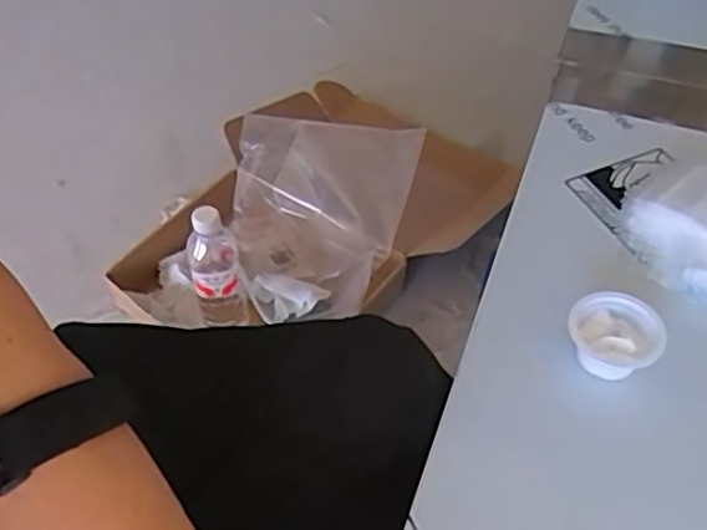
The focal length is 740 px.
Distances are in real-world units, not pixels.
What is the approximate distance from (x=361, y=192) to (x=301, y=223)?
4.40 inches

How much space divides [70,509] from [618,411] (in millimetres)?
302

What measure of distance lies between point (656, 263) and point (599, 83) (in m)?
0.202

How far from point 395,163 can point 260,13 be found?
102.0 centimetres

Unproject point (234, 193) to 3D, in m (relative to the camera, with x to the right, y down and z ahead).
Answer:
(-0.182, -0.110, 1.126)

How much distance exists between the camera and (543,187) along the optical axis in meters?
0.551

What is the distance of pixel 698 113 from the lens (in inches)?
23.47

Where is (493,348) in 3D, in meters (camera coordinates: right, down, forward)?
(0.087, 0.052, 0.456)

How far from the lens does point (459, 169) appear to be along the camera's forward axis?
1.232 metres

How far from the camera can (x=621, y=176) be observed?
0.560 metres

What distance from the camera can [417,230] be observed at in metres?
1.115

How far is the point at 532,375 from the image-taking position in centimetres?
44.2

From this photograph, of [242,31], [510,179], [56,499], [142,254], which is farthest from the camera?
[242,31]

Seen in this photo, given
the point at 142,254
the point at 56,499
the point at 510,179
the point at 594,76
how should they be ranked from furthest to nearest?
the point at 510,179 > the point at 142,254 > the point at 594,76 > the point at 56,499

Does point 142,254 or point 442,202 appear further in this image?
point 442,202

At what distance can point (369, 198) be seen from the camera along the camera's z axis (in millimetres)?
1026

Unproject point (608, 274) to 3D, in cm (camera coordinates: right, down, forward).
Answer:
(17.1, 0.6, 49.4)

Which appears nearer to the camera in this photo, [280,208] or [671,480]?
[671,480]

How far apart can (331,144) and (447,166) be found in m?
0.247

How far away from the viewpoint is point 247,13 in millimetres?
1889

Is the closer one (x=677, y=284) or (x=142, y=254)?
(x=677, y=284)

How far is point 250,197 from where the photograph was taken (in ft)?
3.676

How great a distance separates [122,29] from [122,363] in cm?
179.0
